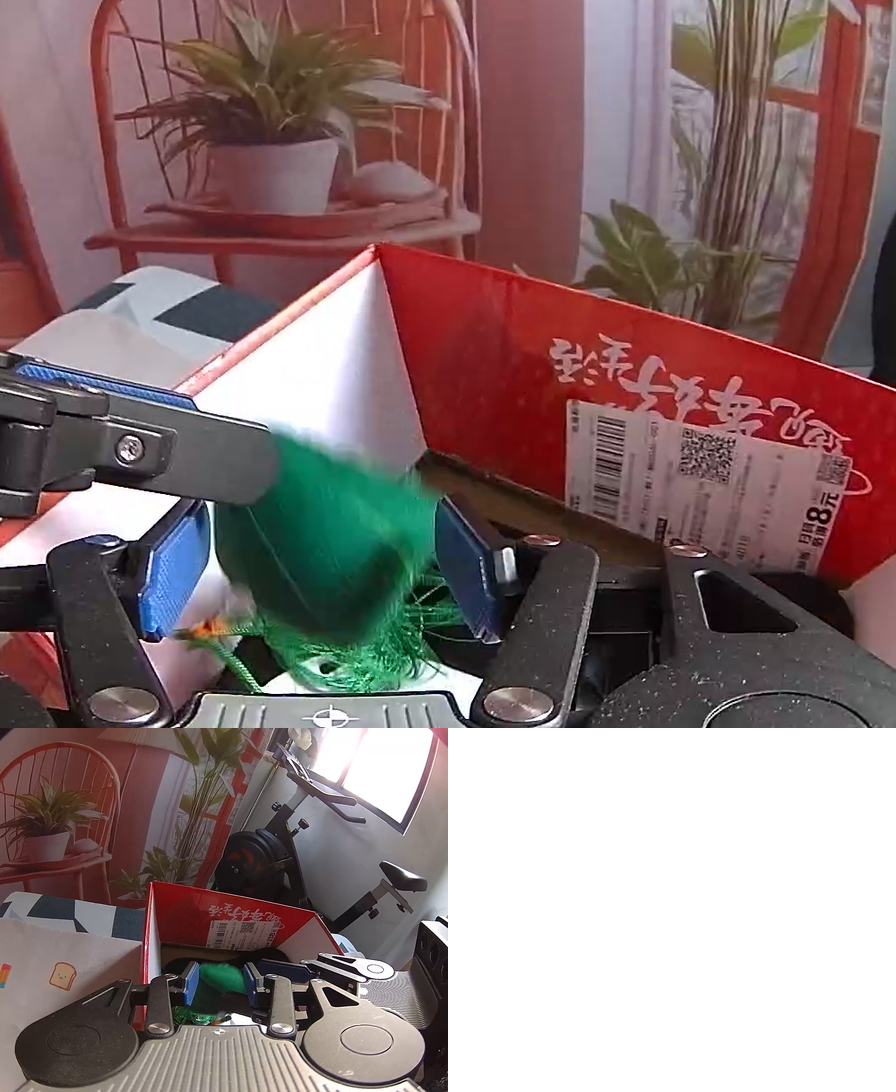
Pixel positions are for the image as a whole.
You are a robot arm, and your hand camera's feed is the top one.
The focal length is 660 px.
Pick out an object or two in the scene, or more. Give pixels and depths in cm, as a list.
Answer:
- box (669,371): 26.6 cm

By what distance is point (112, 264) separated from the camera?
2.487 feet

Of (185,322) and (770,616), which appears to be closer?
(770,616)

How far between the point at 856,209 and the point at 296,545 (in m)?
0.824

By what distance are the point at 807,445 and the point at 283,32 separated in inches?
23.56

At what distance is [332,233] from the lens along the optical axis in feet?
2.439

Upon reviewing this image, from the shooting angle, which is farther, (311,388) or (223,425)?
(311,388)

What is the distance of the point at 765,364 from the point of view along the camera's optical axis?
0.242 metres

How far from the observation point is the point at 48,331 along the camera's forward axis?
49.7 cm

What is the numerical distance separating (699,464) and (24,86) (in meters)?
0.763

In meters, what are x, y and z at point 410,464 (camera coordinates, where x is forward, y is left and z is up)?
(0.352, 0.019, -0.053)

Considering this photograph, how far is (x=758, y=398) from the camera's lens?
0.249 m

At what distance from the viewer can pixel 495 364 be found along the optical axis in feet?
1.022

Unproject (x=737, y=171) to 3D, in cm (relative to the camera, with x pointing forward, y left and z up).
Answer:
(69.2, -33.8, 21.1)

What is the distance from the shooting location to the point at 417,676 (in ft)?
0.795

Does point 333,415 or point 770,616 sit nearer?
point 770,616

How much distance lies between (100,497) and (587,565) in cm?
17.2

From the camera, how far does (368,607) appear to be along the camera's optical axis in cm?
13.7
